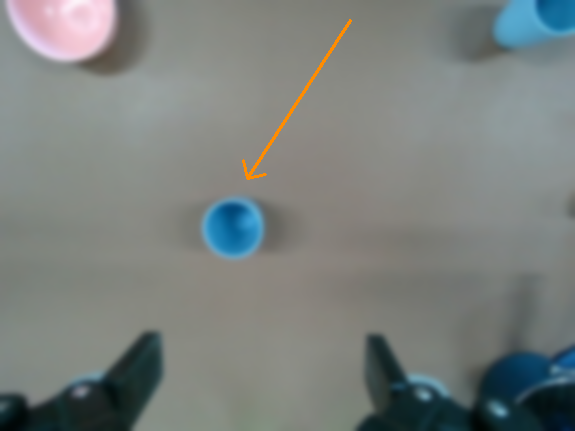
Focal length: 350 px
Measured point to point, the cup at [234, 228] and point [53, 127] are 0.318 m apart.
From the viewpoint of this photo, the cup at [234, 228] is 0.552 m away.
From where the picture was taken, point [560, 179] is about 0.554 m away.
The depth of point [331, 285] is 0.587 m.
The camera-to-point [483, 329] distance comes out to 0.607 m.
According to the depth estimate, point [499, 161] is 0.548 m from the camera.
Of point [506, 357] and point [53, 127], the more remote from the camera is point [506, 357].
